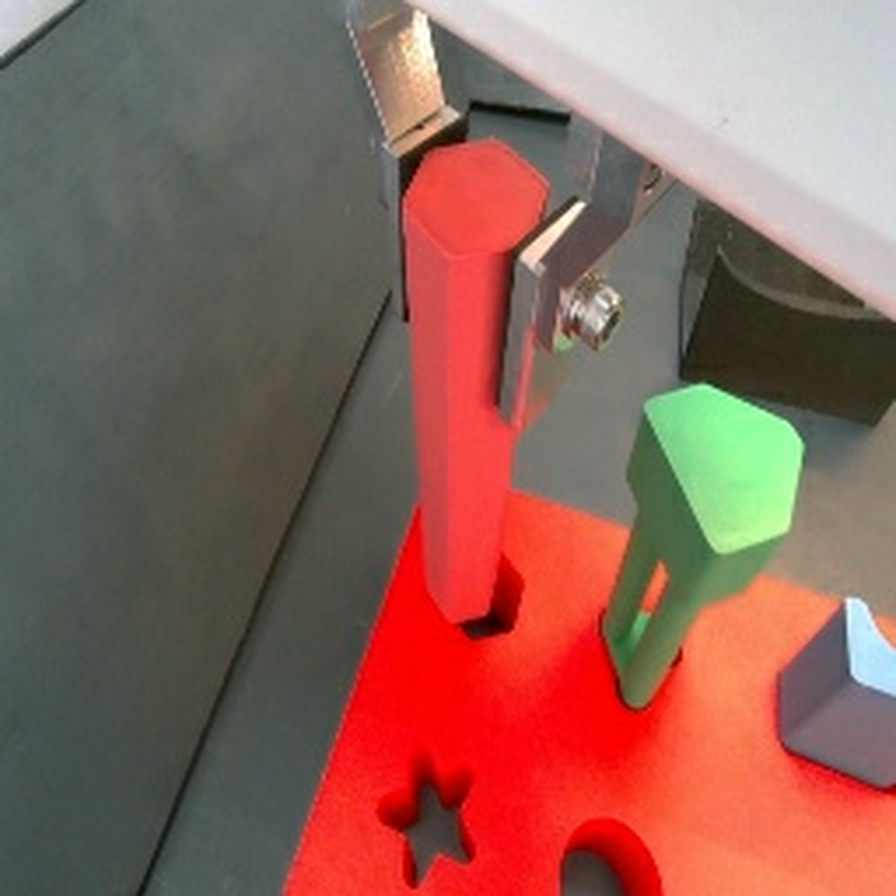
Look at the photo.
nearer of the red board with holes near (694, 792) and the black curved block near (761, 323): red board with holes
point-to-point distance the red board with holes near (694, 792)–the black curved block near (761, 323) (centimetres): 21.5
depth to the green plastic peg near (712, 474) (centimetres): 14.5
